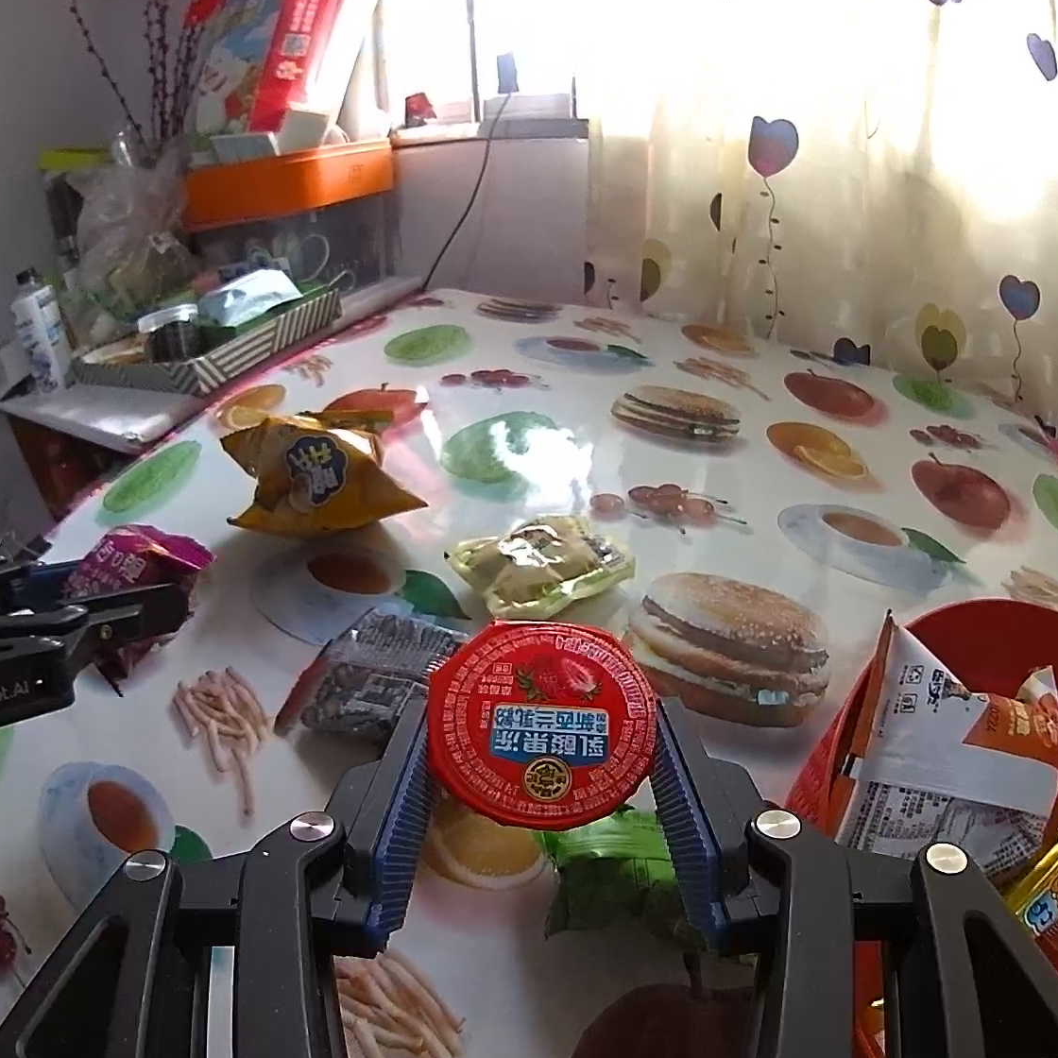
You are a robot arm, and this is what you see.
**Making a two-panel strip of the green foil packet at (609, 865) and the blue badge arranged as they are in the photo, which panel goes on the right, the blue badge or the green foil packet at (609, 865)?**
the green foil packet

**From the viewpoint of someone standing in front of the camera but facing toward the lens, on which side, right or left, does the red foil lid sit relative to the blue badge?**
left

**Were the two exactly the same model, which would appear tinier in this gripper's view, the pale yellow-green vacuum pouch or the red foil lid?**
the pale yellow-green vacuum pouch

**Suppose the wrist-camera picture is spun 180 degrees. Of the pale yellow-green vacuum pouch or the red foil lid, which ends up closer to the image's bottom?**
the pale yellow-green vacuum pouch

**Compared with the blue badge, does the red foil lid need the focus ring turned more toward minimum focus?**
yes

